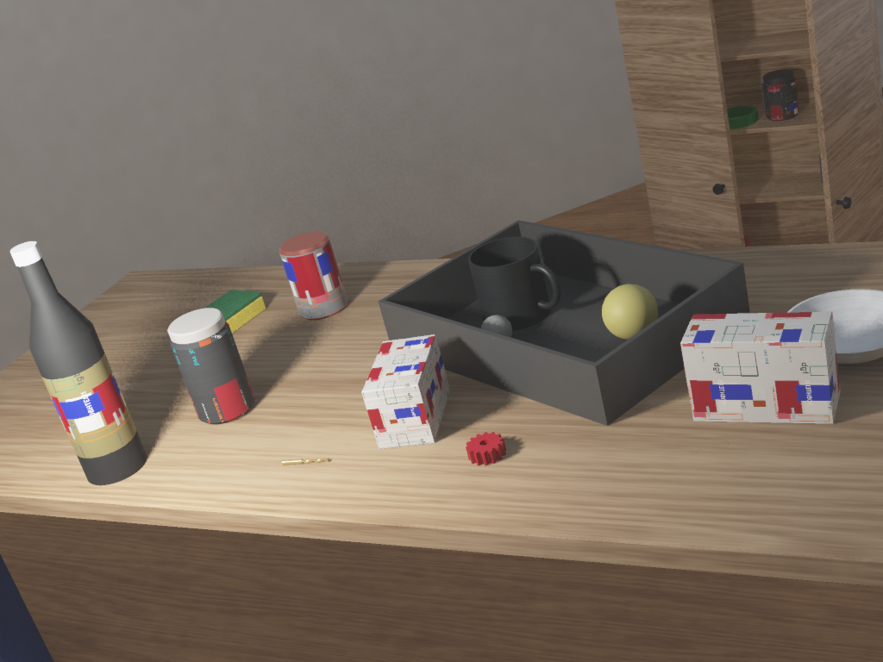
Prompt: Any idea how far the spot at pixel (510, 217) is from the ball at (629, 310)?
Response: approximately 2.78 m

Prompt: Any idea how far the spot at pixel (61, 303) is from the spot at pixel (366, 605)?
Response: approximately 1.35 m

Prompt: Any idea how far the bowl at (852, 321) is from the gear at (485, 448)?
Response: approximately 0.44 m

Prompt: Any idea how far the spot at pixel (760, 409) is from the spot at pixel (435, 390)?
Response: approximately 0.37 m

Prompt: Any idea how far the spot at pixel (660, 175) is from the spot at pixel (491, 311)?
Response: approximately 1.61 m

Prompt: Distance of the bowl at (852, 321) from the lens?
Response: approximately 1.35 m

